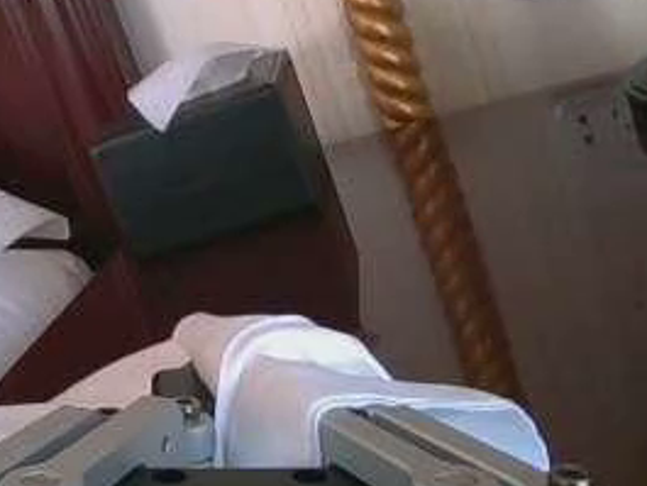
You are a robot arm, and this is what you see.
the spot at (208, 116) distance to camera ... 62.9 centimeters
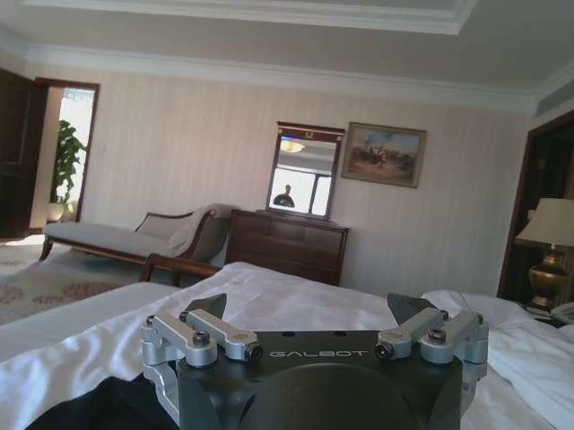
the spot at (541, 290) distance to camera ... 226.9 centimeters
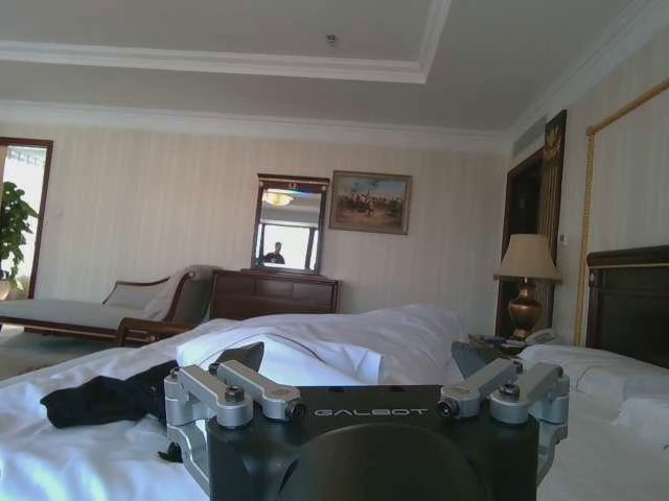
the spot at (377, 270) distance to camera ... 416.5 centimeters
